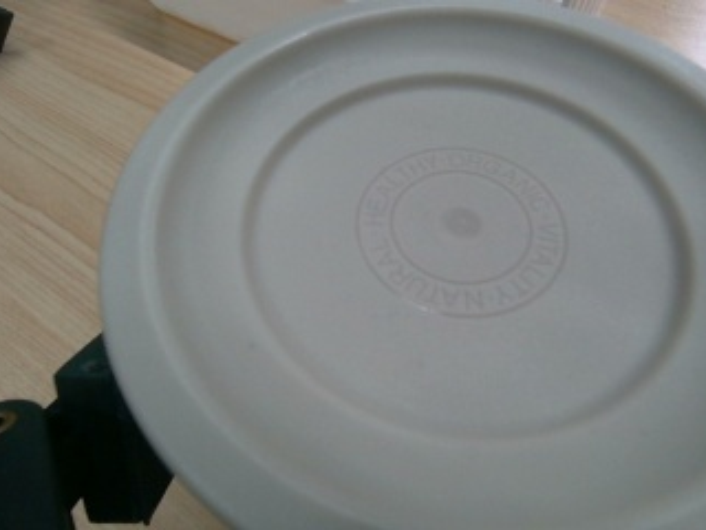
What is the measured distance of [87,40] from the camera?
25.6 cm

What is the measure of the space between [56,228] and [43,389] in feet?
0.212

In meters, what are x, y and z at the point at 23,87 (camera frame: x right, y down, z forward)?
(-0.155, -0.084, 0.236)

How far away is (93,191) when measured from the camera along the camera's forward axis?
0.644ft

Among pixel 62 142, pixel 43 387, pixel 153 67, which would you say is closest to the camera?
pixel 43 387

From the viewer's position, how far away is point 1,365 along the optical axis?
15.7cm

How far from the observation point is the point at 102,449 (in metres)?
0.066

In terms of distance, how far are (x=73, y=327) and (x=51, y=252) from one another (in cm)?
3.5

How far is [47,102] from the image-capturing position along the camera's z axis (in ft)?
0.752

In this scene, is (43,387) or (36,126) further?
(36,126)

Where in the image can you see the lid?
(471, 232)

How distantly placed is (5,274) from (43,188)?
0.041 meters

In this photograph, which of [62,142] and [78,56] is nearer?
[62,142]

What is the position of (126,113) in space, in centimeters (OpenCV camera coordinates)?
(-10.1, -6.8, 22.2)

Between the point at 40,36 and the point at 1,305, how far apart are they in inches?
6.55

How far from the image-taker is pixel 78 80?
0.779 feet

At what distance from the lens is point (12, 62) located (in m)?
0.247

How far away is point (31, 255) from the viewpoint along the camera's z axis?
18.1 centimetres
